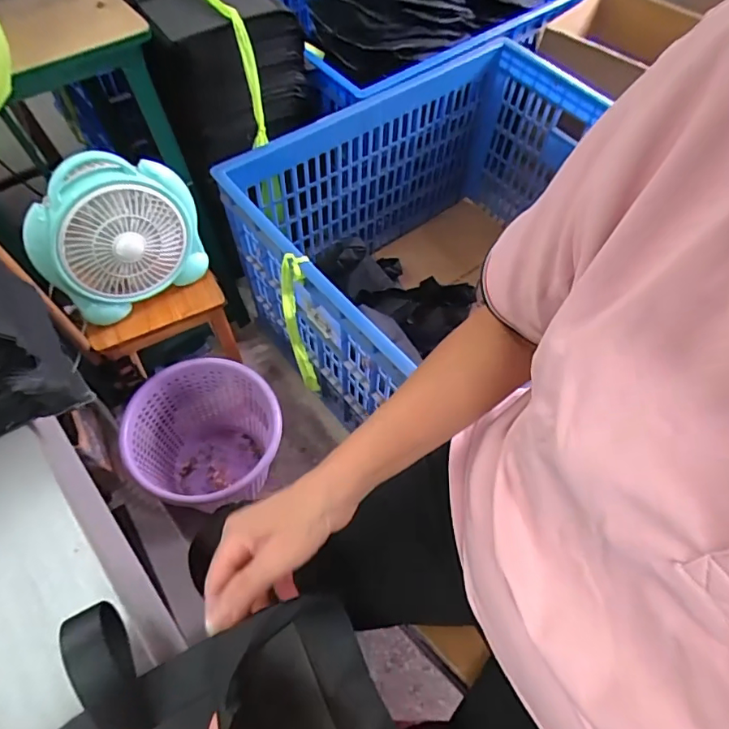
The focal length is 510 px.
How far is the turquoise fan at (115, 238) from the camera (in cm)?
79.3
